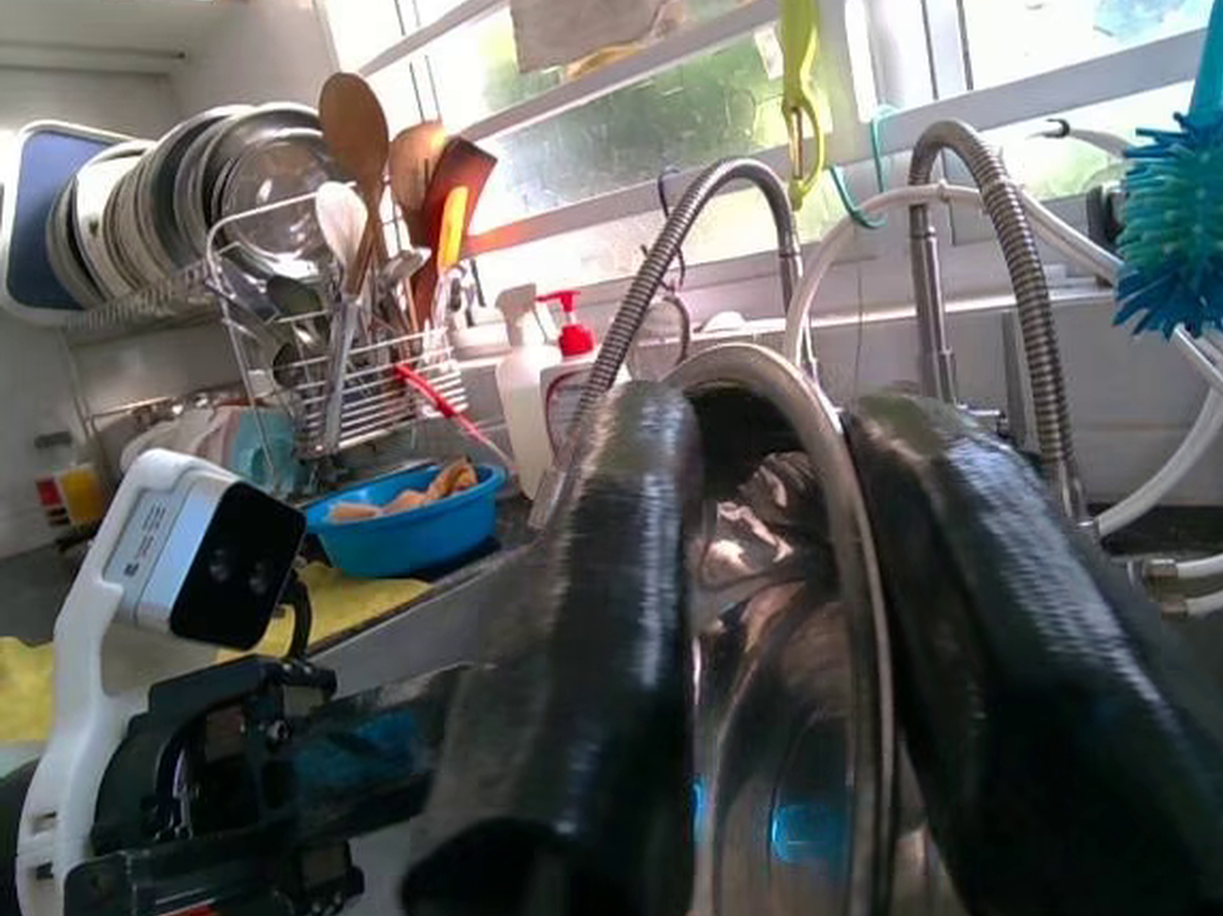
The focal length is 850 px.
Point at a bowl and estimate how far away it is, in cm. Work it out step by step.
Position in the image: (430, 537)
Opposite edges: (322, 542), (495, 501)
Apparent size = √((495 − 322)² + (542 − 501)²) = 178 px
Actual size ≈ 13.5 cm
Distance from the camera = focal length × actual size / apparent size = 850 × 13.5 / 178 = 64.5 cm
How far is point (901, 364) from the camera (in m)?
0.552
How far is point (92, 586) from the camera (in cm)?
20.2
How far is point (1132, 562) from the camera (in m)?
0.340
